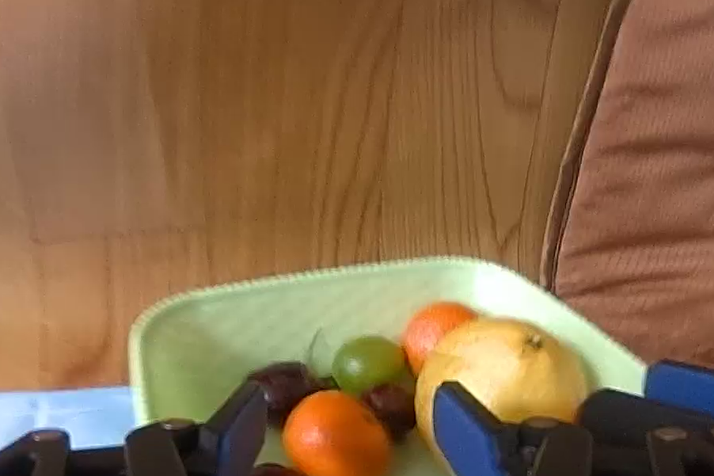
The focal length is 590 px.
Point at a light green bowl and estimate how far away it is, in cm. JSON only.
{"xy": [225, 325], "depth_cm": 24.0}
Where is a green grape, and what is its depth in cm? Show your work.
Location: (368, 360)
Endpoints: (331, 377), (403, 351)
Apparent span = sqrt((403 - 331)**2 + (377 - 351)**2) = 77 px
Physical span ~ 3.2 cm
Distance from the camera = focal length * physical span / apparent span = 590 * 3.2 / 77 = 24.5 cm
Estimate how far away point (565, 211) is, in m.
0.332
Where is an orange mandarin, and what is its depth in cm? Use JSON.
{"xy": [336, 441], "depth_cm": 18.7}
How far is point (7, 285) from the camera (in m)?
0.261
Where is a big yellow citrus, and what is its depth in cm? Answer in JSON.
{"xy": [510, 368], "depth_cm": 19.0}
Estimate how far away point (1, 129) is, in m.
0.224
